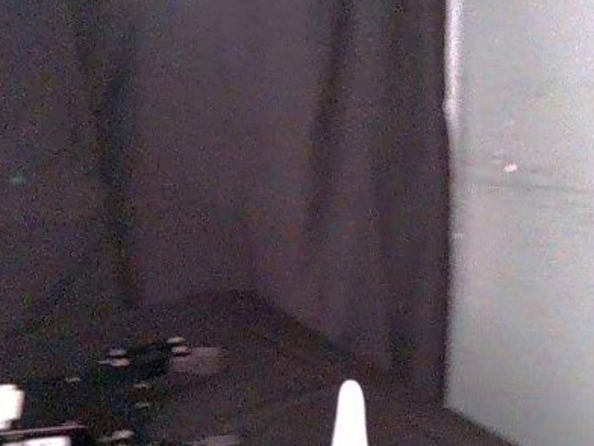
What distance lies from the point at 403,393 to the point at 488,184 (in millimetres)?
383

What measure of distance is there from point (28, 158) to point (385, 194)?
48.8 cm

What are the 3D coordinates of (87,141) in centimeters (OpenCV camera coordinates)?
(-26.5, -10.2, 76.4)

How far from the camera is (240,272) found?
902mm

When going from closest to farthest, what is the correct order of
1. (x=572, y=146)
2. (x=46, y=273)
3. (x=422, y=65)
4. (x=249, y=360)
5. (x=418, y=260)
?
(x=249, y=360) < (x=572, y=146) < (x=46, y=273) < (x=422, y=65) < (x=418, y=260)

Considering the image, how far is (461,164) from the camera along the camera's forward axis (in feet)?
2.905

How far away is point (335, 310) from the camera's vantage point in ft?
3.056

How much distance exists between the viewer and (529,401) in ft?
2.767

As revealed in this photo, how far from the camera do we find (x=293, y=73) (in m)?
0.834

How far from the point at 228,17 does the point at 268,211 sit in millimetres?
270

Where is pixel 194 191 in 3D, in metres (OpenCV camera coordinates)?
(-0.143, -0.043, 0.842)

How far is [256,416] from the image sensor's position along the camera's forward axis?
1.848 feet

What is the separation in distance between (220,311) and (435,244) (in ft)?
1.080

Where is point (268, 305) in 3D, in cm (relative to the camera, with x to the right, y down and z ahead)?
(-3.9, 11.7, 84.0)

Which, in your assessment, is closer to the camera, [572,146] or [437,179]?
[572,146]

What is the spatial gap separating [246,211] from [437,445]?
0.468 meters

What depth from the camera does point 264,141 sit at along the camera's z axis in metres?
0.850

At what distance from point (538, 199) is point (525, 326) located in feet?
0.603

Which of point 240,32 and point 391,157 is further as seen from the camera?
point 391,157

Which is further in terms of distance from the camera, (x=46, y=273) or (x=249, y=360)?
(x=46, y=273)

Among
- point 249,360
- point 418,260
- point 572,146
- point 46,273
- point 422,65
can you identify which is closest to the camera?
point 249,360

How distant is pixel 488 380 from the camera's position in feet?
2.951

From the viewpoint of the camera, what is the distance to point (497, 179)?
83.4 cm
